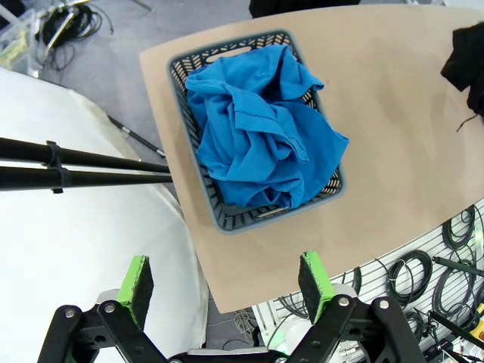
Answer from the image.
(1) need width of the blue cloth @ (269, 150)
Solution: Approximately 19.7cm.
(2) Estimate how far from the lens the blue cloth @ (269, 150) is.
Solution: 38.2cm, roughly.
